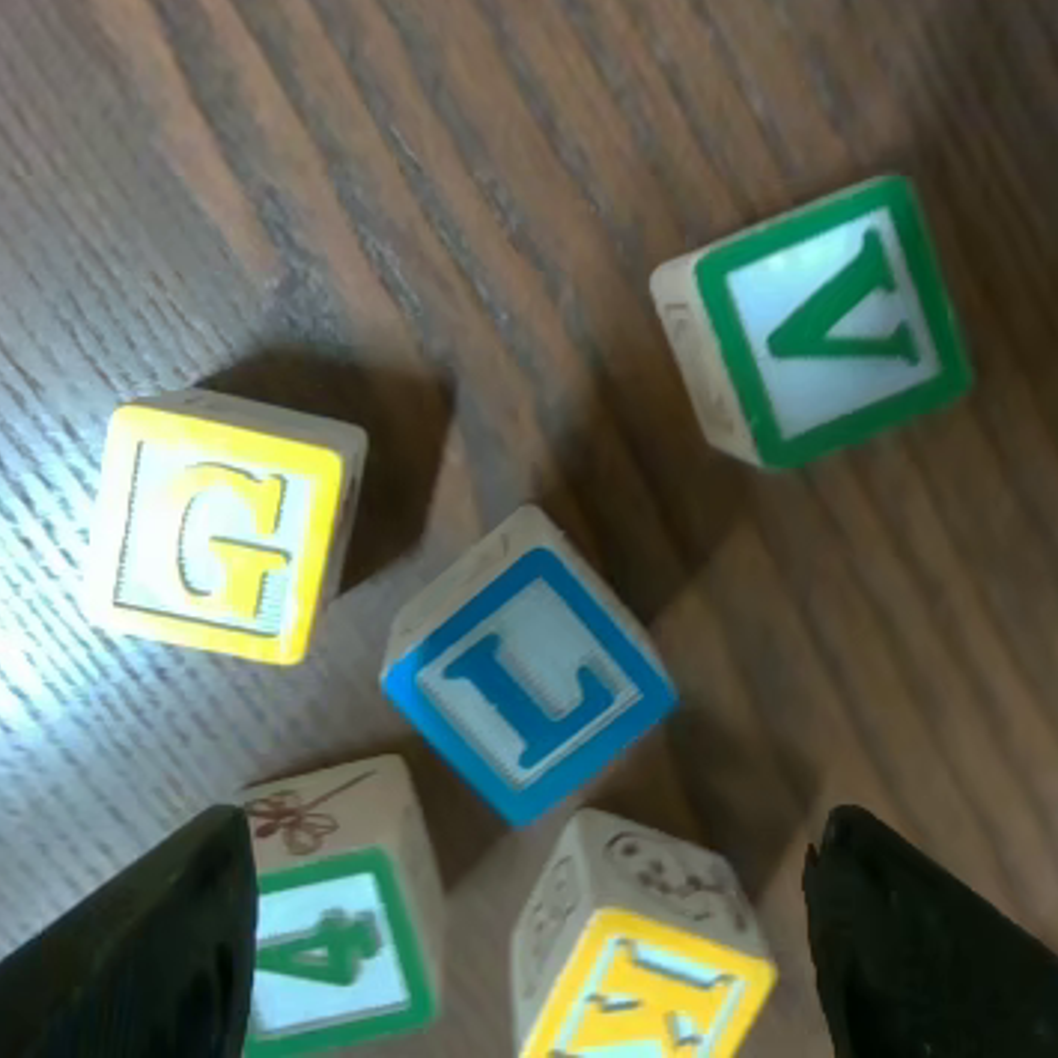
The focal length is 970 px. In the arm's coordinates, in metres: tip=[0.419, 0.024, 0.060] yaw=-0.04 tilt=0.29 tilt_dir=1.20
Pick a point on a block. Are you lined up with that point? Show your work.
Block: at (529, 683)
Where the gripper would land: (491, 718)
Gap right in the picture ≈ 0.005 m
Gap up in the picture ≈ 0.004 m
Picture right, in the arm's axes = (cos(yaw), sin(yaw)) = (cos(-0.04), sin(-0.04)) = (0.999, -0.040)
Picture up, in the arm's axes = (-sin(yaw), cos(yaw)) = (0.040, 0.999)
Move = gap right * picture right + gap up * picture up = 0.005 * (0.999, -0.040) + 0.004 * (0.040, 0.999) = (0.005, 0.004) m
New position = tip + move = (0.419, 0.024) + (0.005, 0.004) = (0.424, 0.028) m
Length of the move = sqrt(0.005^2 + 0.004^2) = 0.006 m
Lined up (within 0.02 m)? 0.006 < 0.02, so yes
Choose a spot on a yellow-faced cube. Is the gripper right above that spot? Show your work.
Yellow-faced cube: at (642, 955)
Where the gripper would land: (491, 718)
Gap right in the picture ≈ 0.022 m
Gap up in the picture ≈ -0.038 m
Picture right, in the arm's axes = (cos(yaw), sin(yaw)) = (cos(-0.04), sin(-0.04)) = (0.999, -0.040)
Picture up, in the arm's axes = (-sin(yaw), cos(yaw)) = (0.040, 0.999)
Move = gap right * picture right + gap up * picture up = 0.022 * (0.999, -0.040) + (-0.038) * (0.040, 0.999) = (0.020, -0.039) m
New position = tip + move = (0.419, 0.024) + (0.020, -0.039) = (0.439, -0.015) m
Length of the move = sqrt(0.020^2 + (-0.039)^2) = 0.044 m
Lined up (within 0.02 m)? 0.044 >= 0.02, so no
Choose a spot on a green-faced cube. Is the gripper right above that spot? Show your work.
Green-faced cube: at (806, 314)
Where the gripper would land: (491, 718)
Gap right in the picture ≈ 0.040 m
Gap up in the picture ≈ 0.055 m
Picture right, in the arm's axes = (cos(yaw), sin(yaw)) = (cos(-0.04), sin(-0.04)) = (0.999, -0.040)
Picture up, in the arm's axes = (-sin(yaw), cos(yaw)) = (0.040, 0.999)
Move = gap right * picture right + gap up * picture up = 0.040 * (0.999, -0.040) + 0.055 * (0.040, 0.999) = (0.042, 0.053) m
New position = tip + move = (0.419, 0.024) + (0.042, 0.053) = (0.461, 0.077) m
Length of the move = sqrt(0.042^2 + 0.053^2) = 0.068 m
Lined up (within 0.02 m)? 0.068 >= 0.02, so no
